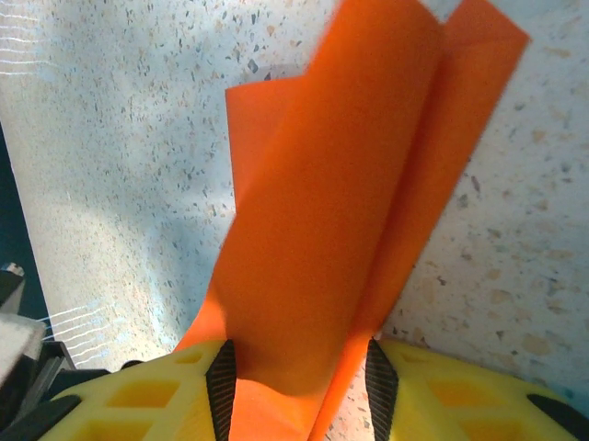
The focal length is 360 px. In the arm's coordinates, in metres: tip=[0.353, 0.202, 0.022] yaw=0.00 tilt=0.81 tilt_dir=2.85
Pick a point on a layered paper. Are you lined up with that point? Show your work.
Layered paper: pixel (340, 184)
Going straight down, the gripper lands at: (313, 350)
Offset right in the image ≈ 0.008 m
Offset up in the image ≈ 0.045 m
Image right, in the arm's axes = (cos(yaw), sin(yaw)) = (cos(0.00), sin(0.00)) = (1.000, 0.000)
Image up, in the arm's axes = (-sin(yaw), cos(yaw)) = (0.000, 1.000)
Move = offset right × image right + offset up × image up = 0.008 × (1.000, 0.000) + 0.045 × (0.000, 1.000) = (0.008, 0.045) m
New position = tip + move = (0.353, 0.202) + (0.008, 0.045) = (0.361, 0.247) m
Length of the move = √(0.008² + 0.045²) = 0.046 m
Lined up (within 0.02 m)? 0.046 ≥ 0.02, so no
